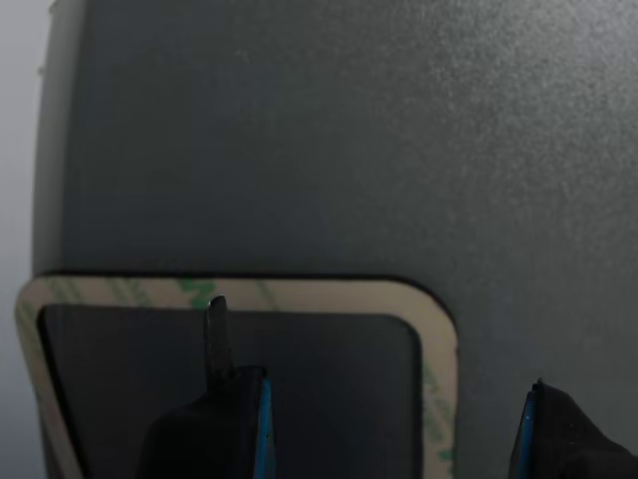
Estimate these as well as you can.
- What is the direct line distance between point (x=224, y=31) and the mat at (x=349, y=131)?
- 4.7cm
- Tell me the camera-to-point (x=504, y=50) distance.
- 17.8cm
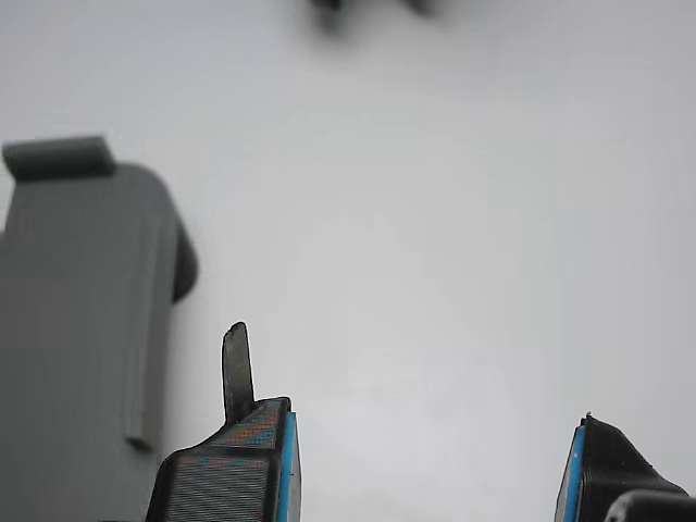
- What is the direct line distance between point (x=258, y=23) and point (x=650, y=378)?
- 29.7cm
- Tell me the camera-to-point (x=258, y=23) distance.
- 42.2cm
